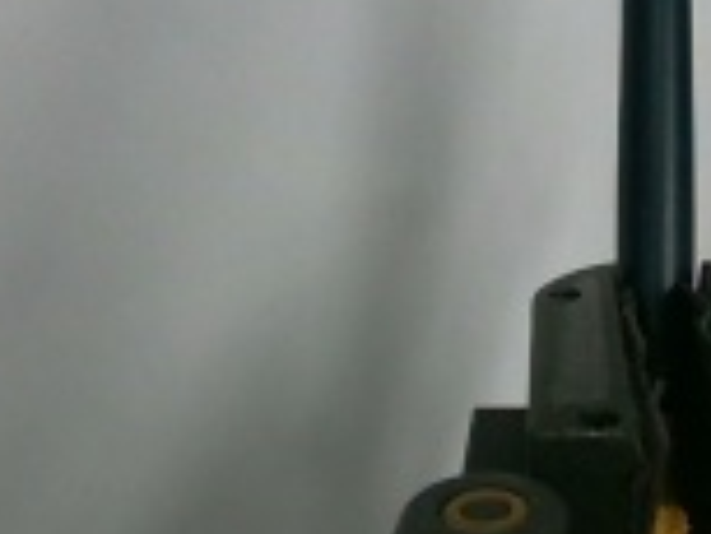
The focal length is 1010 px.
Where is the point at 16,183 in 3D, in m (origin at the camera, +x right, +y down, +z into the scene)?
(-0.049, -0.012, 0.164)

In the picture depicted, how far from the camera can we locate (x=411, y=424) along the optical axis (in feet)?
0.525

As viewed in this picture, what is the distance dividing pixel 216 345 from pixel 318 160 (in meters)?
0.033

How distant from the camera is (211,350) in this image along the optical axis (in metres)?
0.162

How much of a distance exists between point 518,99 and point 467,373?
0.146 feet

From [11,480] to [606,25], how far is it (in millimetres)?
115

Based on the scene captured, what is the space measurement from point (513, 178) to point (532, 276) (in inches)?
0.62

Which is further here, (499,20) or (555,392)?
(499,20)

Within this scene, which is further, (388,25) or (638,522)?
(388,25)

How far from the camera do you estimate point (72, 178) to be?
16.3cm

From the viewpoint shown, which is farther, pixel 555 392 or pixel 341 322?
pixel 341 322

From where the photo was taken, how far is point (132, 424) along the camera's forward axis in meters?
0.162

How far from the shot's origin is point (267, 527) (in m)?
0.160

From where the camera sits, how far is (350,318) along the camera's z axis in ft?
0.528

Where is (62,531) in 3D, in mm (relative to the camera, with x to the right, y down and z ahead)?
(-43, 40, 162)

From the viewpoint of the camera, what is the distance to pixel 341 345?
161 mm

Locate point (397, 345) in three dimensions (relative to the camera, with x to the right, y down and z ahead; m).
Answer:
(0.007, 0.012, 0.160)

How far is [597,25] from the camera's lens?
161 millimetres

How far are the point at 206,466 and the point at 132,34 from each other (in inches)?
2.62

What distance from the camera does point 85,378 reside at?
0.533ft

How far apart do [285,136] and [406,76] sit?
0.82 inches
